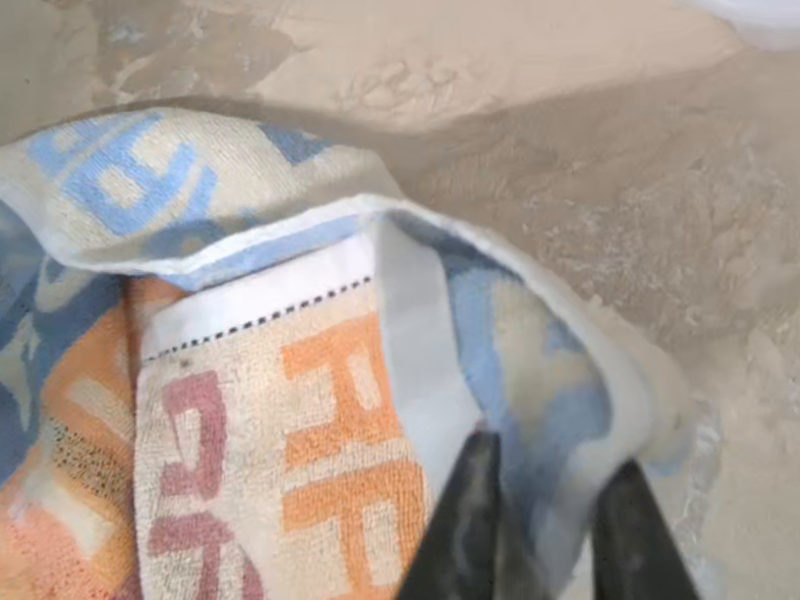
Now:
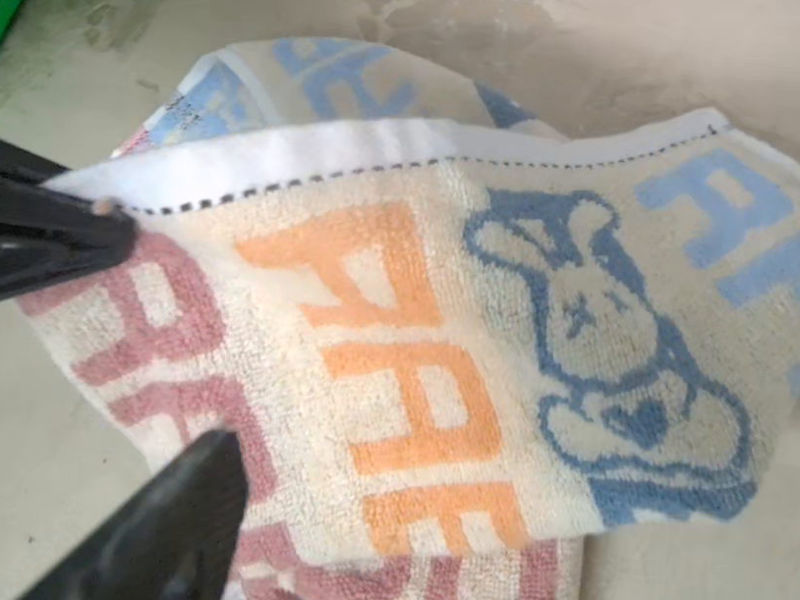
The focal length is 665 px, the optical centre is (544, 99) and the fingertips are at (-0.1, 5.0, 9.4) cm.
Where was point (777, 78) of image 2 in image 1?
[508, 34]
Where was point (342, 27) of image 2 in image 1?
[77, 109]
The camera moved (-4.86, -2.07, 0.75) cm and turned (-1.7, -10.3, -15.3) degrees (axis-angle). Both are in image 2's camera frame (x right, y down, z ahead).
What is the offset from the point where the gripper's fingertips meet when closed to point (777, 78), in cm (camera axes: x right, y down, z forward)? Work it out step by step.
Same point in image 1: (508, 34)
Lens distortion: small
Corrected for the turn = (508, 34) rotated by (1.7, 10.3, 15.3) degrees = (648, 22)
Parallax in x = 648 - 777 = -129 px
Pixels from centre = 648 - 544 = 104 px
Depth = (focal length · move right - pixels from centre · move ahead) / parallax = (665 · (-4.86) - 104 · 0.75) / (-129) = (-3231.9 - 78) / (-129) = -3309.9 / (-129) = 25.7 cm
Right of the camera = (x - centre x) · depth / focal length = (777 - 544) · 25.7 / 665 = 9.0 cm
Down from the camera = (y - centre y) · depth / focal length = (78 - 99) · 25.7 / 665 = -0.8 cm
From the fingertips = (right, down, depth) - fingertips = (9.0, -0.8, 25.7) - (-0.1, 5.0, 9.4) = (9.1, -5.8, 16.3) cm
Between the fingers? no
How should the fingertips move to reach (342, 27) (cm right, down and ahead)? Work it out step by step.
Same point in image 1: (77, 109)
Lens distortion: small
Corrected for the turn = (77, 109) rotated by (1.7, 10.3, 15.3) degrees = (250, -7)
Parallax in x = 250 - 342 = -92 px
Pixels from centre = 250 - 544 = -294 px
Depth = (focal length · move right - pixels from centre · move ahead) / parallax = (665 · (-4.86) - (-294) · 0.75) / (-92) = (-3231.9 - (-220.5)) / (-92) = -3011.4 / (-92) = 32.7 cm
Right of the camera ≈ -9.9 cm
Down from the camera ≈ -3.3 cm
From the fingertips = (right, down, depth) - fingertips = (-9.9, -3.3, 32.7) - (-0.1, 5.0, 9.4) = (-9.8, -8.3, 23.3) cm
Between the fingers? no
